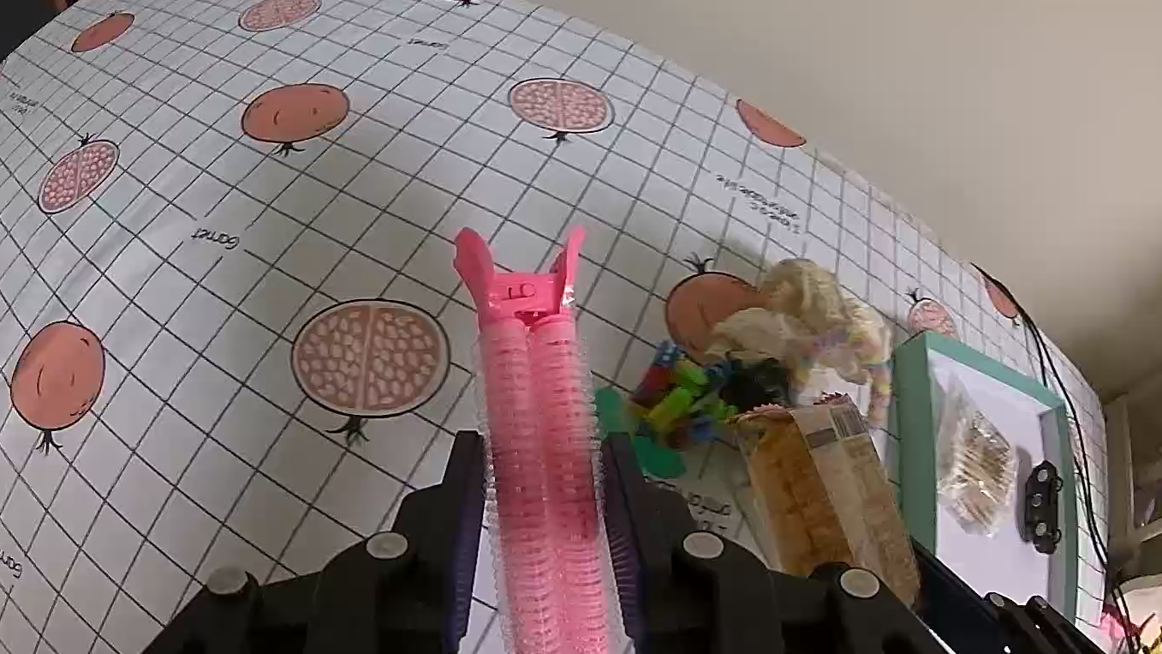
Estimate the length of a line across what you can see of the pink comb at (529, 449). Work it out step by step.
True span: about 2.3 cm
Edge pixels: (489, 452), (595, 445)
Apparent span = sqrt((595 - 489)^2 + (452 - 445)^2) = 106 px
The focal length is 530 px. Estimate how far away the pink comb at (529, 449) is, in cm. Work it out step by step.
Distance from the camera = focal length * true span / apparent span = 530 * 2.3 / 106 = 11.5 cm
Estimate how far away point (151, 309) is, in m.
0.216
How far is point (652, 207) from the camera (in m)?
0.306
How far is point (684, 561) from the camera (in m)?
0.075
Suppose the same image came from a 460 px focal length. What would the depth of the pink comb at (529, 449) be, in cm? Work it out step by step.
Distance from the camera = focal length * true span / apparent span = 460 * 2.3 / 106 = 10.0 cm
